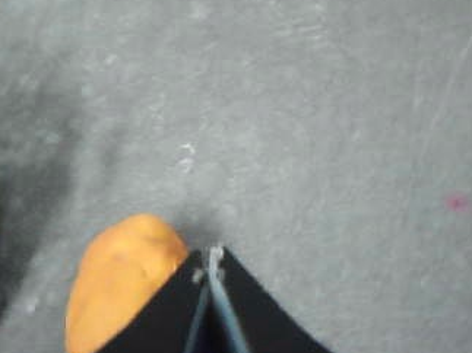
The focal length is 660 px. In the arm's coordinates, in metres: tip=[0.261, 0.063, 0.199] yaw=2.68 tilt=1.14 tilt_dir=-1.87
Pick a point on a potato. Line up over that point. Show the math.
Potato: at (119, 280)
Spot straight below the gripper: below the picture
Offset right in the picture ~ -0.085 m
Offset up in the picture ~ 0.083 m
Picture right, in the arm's axes = (cos(yaw), sin(yaw)) = (cos(2.68), sin(2.68)) = (-0.895, 0.445)
Picture up, in the arm's axes = (-sin(yaw), cos(yaw)) = (-0.445, -0.895)
Move = offset right * picture right + offset up * picture up = -0.085 * (-0.895, 0.445) + 0.083 * (-0.445, -0.895) = (0.039, -0.112) m
Goal = tip + move = (0.261, 0.063) + (0.039, -0.112) = (0.300, -0.049) m
Distance to move = sqrt(0.039**2 + (-0.112)**2) = 0.119 m
Lined up to begin with (within 0.02 m)? 0.119 >= 0.02, so no
